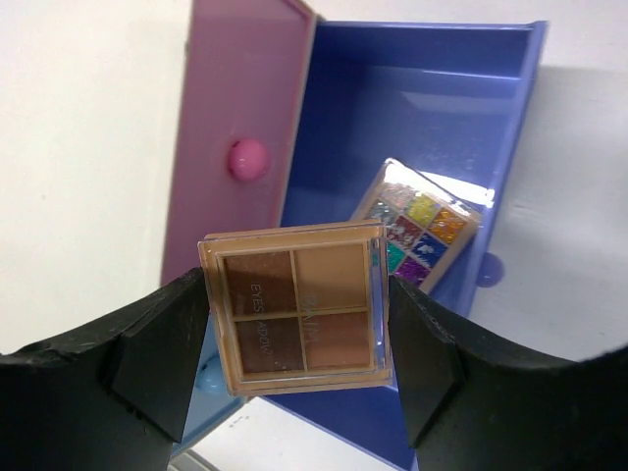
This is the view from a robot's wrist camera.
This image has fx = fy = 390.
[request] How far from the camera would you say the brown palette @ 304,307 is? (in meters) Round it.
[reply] 0.13 meters.
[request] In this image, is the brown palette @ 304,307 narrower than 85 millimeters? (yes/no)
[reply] Yes.
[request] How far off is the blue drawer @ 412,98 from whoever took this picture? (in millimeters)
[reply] 251 millimeters.
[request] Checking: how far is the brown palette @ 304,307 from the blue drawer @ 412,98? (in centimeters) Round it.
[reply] 18 centimeters.
